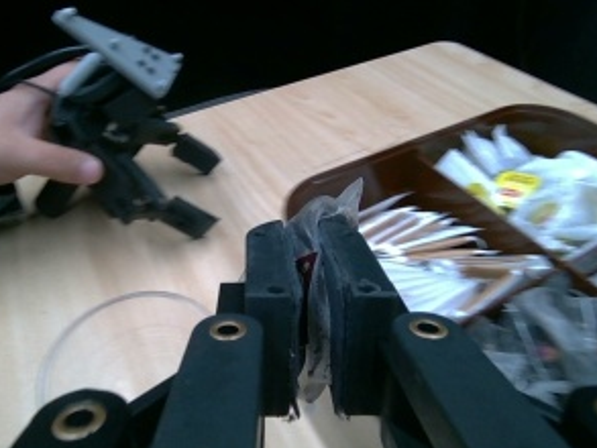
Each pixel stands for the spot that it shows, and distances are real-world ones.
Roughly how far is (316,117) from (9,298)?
0.33 meters

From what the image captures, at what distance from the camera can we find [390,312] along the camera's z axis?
0.08 metres

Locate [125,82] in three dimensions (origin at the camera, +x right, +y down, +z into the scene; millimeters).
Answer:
(-108, -88, 268)

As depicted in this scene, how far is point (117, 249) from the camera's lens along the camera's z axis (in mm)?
325

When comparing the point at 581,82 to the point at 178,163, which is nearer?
the point at 178,163

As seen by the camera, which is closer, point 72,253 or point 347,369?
point 347,369

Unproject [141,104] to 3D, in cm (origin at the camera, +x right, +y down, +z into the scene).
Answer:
(-10.1, -7.7, 27.9)

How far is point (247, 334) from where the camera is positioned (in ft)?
0.22

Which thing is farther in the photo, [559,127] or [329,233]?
[559,127]

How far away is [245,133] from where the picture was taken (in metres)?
0.44

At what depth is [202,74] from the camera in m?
1.05

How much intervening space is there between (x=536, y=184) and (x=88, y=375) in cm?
31.1

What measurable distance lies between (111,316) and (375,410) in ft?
0.81

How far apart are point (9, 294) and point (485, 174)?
352 millimetres

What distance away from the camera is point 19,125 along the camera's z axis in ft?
0.89

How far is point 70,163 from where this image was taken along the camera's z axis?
0.27m

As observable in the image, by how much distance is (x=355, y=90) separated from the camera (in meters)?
0.51
